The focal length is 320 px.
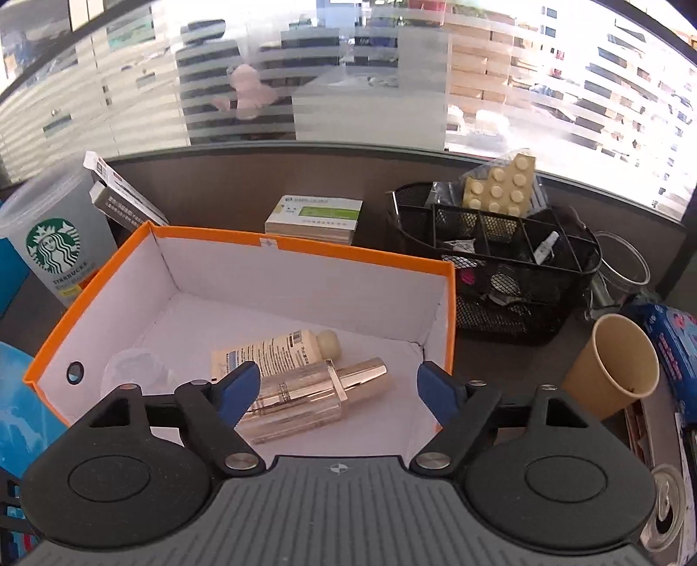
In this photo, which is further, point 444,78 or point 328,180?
point 328,180

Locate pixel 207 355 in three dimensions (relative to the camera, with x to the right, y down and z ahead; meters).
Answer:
(-0.122, 0.063, 0.288)

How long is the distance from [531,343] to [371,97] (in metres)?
0.286

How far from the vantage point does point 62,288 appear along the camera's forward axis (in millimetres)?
289

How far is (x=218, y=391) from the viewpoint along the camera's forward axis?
9.6cm

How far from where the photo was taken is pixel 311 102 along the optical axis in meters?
0.279

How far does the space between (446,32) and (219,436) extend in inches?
12.21

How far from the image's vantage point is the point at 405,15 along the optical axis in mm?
197

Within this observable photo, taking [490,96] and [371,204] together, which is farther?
[371,204]

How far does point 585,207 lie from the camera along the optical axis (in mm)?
267

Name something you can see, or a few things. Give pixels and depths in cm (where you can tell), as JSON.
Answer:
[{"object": "green-labelled packet", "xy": [314, 217], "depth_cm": 32.3}, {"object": "cream tube", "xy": [270, 353], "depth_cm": 25.5}, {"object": "black mesh organiser", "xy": [500, 270]}, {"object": "orange box", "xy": [304, 248], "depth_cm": 24.4}, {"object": "gold-capped clear bottle", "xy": [314, 392]}, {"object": "paper cup", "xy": [618, 361]}]

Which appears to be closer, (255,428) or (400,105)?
(255,428)

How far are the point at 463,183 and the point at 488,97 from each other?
9.0 centimetres

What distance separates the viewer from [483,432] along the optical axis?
0.221ft

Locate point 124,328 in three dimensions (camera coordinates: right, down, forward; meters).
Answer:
(-0.210, 0.039, 0.272)

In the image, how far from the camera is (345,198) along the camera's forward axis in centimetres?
34.2

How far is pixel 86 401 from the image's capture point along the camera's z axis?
22.1 centimetres

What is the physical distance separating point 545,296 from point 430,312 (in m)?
0.109
